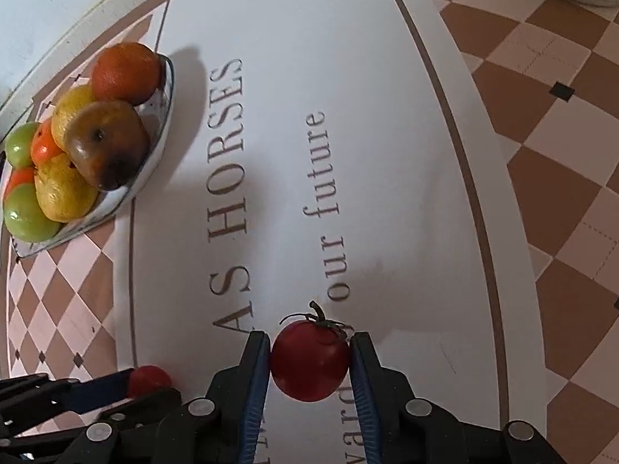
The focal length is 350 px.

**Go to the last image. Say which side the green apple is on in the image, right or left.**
Left

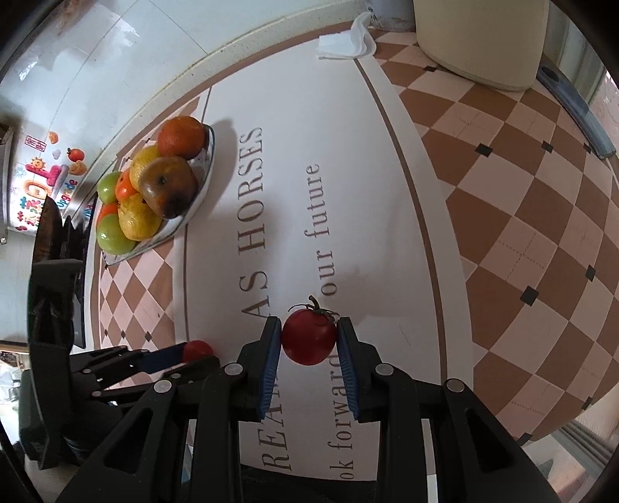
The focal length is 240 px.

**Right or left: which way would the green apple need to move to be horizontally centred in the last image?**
Right

